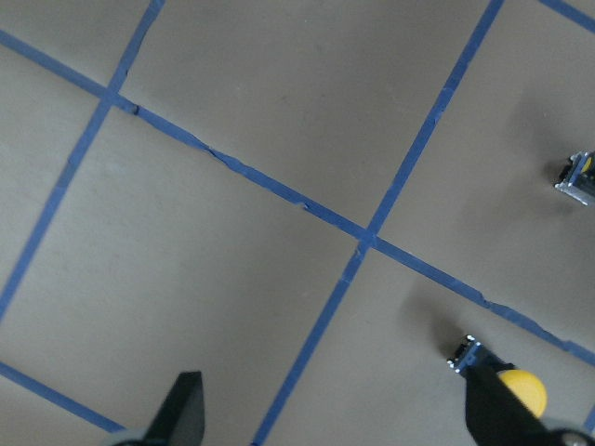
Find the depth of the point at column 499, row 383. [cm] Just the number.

13.0

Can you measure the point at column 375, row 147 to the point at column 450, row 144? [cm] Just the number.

6.1

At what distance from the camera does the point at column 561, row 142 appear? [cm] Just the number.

34.9

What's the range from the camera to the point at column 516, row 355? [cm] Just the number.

36.3

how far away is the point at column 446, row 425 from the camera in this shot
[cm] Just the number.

36.8

